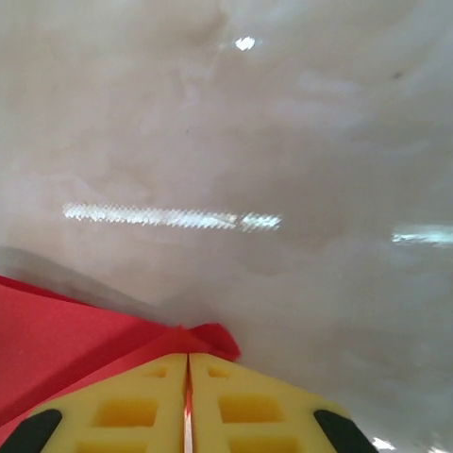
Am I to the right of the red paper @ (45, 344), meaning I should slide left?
Yep
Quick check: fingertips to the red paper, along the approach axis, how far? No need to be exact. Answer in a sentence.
It's 20 millimeters.
